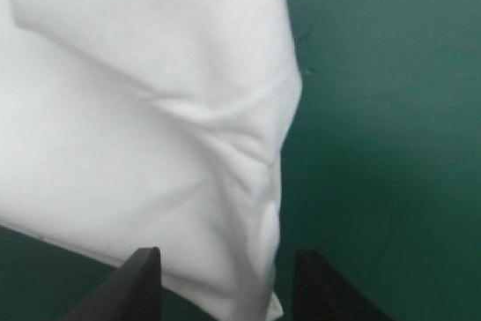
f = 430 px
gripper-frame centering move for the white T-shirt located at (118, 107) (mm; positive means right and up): [-35, 41]
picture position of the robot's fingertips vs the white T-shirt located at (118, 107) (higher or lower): lower
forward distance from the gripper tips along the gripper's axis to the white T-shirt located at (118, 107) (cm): 3
